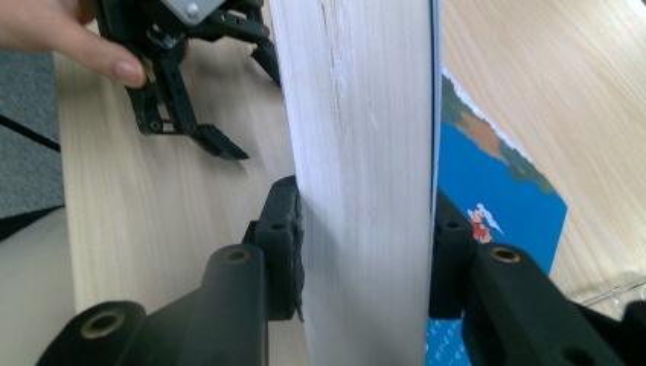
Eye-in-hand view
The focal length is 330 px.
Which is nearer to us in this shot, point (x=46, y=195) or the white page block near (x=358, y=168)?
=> The white page block near (x=358, y=168) is nearer.
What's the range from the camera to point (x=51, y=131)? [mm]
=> Around 945 millimetres.
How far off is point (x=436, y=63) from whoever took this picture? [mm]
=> I'd estimate 73 millimetres.
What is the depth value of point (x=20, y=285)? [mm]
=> Estimated at 277 millimetres.
